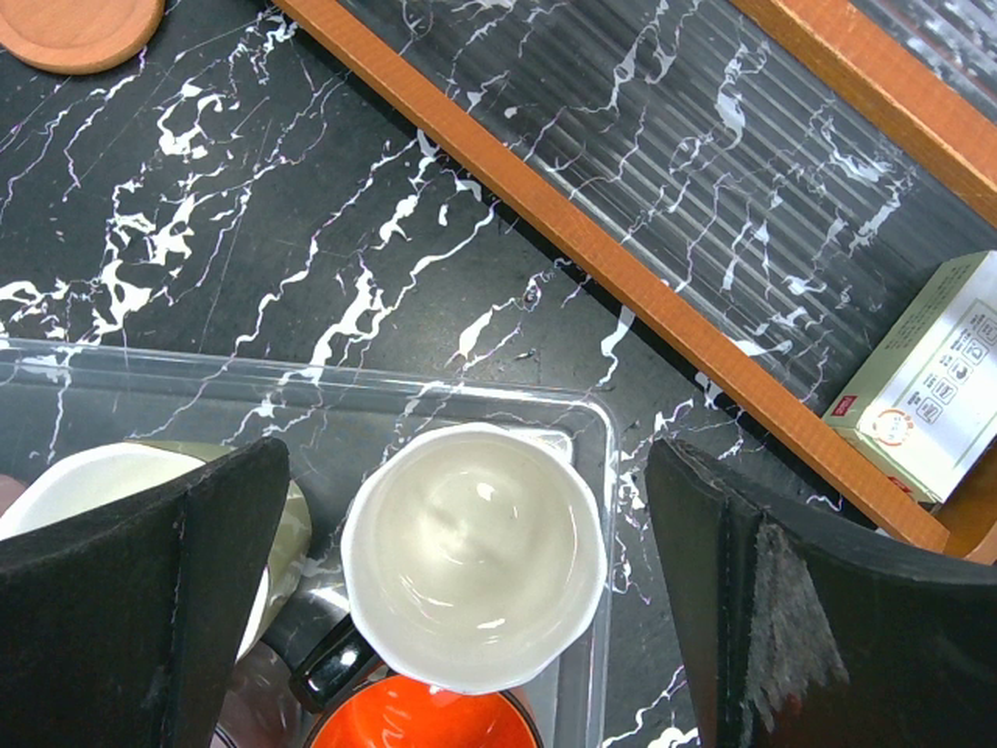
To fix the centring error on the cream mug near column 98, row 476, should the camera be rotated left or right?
left

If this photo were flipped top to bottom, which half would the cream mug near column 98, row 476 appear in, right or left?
left

